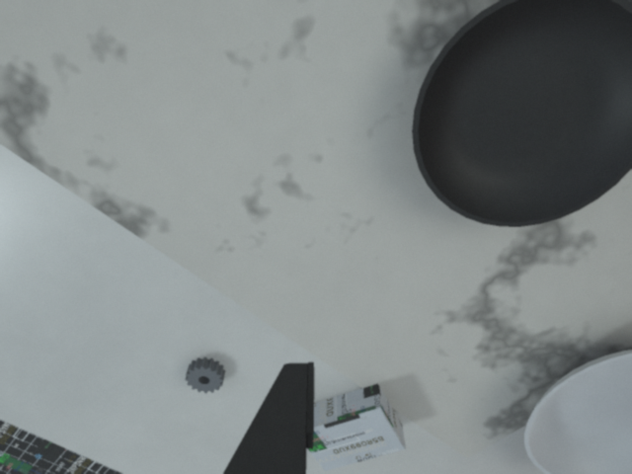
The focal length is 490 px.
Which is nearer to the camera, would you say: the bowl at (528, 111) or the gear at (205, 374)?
the bowl
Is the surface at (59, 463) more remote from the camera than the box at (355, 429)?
yes
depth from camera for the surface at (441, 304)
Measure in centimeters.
roughly 31.9 cm
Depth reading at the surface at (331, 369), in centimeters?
roughly 35.2 cm
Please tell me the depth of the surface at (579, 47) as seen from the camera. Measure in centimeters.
roughly 23.1 cm
